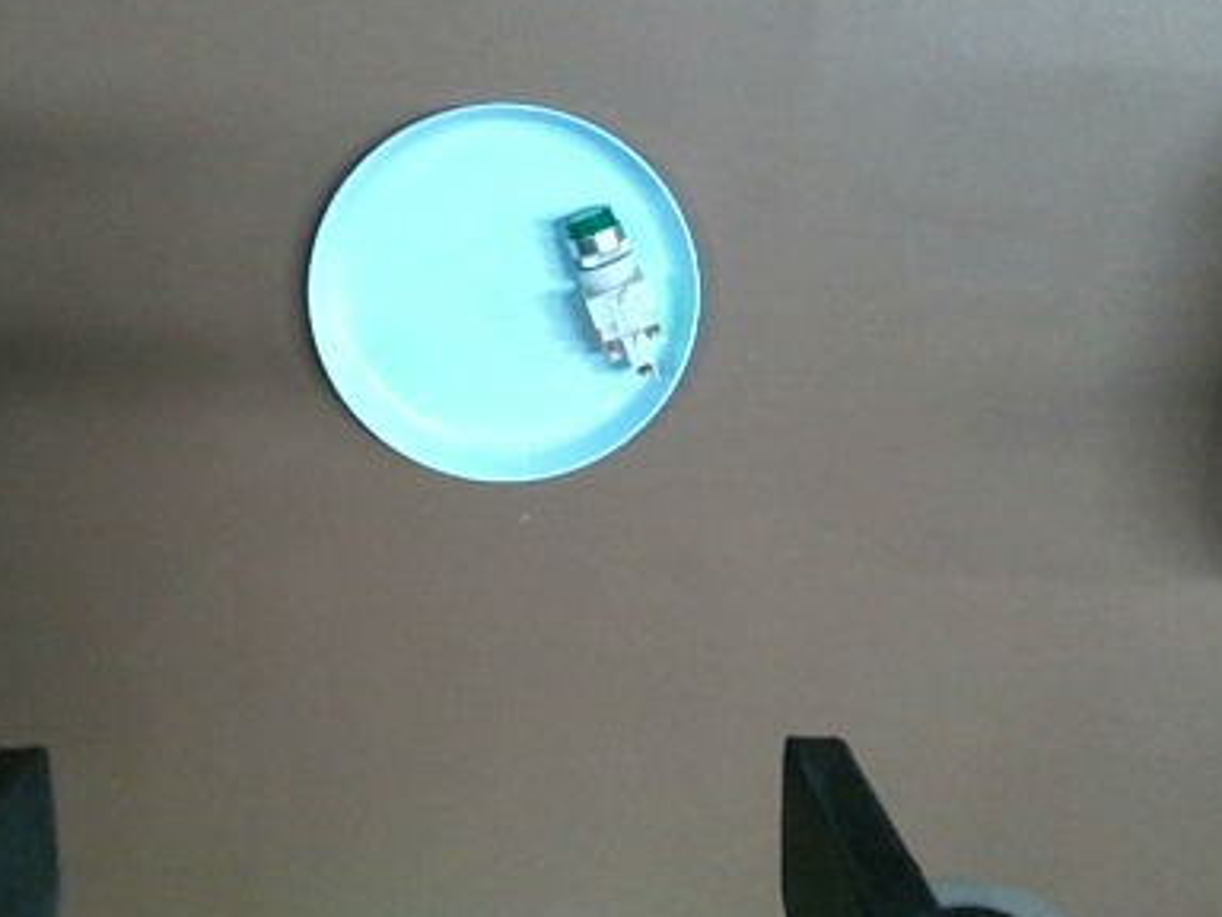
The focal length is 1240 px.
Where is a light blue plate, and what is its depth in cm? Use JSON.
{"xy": [447, 313], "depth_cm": 59.7}
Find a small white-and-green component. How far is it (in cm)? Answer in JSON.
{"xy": [615, 291], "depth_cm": 56.2}
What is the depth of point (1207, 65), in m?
0.562
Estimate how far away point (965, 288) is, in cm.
59.2
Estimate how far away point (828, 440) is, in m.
0.614
